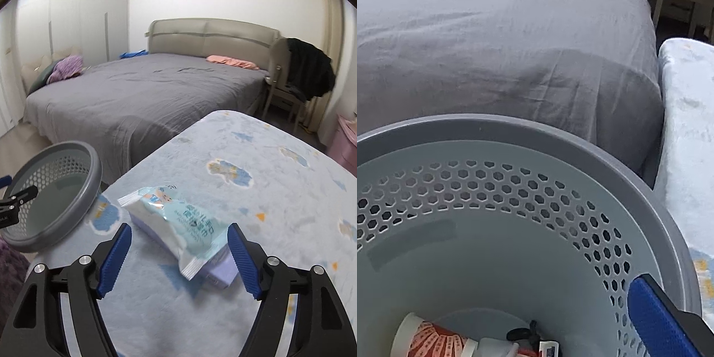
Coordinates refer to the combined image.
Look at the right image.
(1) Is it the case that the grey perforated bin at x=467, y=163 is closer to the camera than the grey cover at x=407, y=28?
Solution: Yes
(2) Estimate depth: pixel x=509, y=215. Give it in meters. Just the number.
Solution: 0.300
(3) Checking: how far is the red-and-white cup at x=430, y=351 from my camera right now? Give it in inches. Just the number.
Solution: 12.1
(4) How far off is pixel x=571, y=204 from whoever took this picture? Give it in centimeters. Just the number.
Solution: 26.0
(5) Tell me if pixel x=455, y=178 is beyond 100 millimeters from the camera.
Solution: Yes
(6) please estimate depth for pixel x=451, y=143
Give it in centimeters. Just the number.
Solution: 25.7
